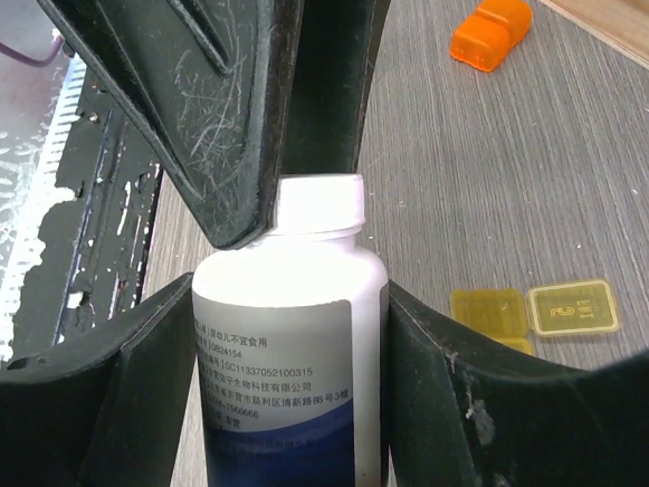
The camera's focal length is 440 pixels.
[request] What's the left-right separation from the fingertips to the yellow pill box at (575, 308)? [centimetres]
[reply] right 15.8 cm
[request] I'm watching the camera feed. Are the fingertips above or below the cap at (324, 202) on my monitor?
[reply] below
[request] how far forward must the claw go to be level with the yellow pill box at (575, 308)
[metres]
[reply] approximately 0.038 m
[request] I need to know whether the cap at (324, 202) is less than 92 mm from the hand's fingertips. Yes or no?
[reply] yes
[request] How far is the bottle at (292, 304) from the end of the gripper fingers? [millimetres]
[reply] approximately 54 mm
